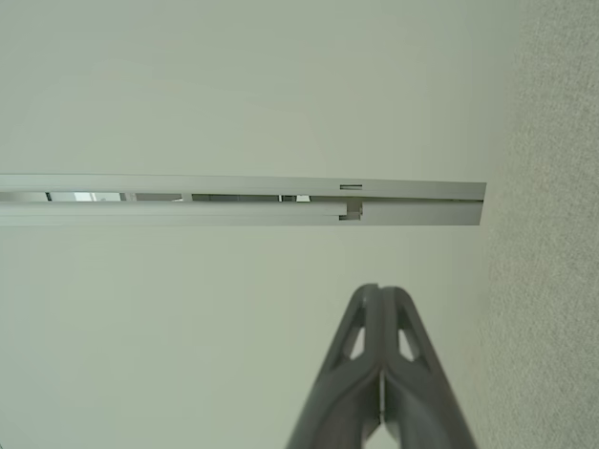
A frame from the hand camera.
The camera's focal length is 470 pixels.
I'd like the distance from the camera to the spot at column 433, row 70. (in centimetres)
about 66.0 cm
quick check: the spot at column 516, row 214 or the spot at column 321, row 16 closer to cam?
the spot at column 516, row 214
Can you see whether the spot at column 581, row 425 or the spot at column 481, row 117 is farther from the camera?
the spot at column 481, row 117
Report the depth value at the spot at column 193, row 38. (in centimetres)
about 68.6 cm
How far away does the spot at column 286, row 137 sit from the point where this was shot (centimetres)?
about 73.2 cm
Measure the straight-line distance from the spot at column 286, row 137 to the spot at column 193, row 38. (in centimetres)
about 17.9 cm
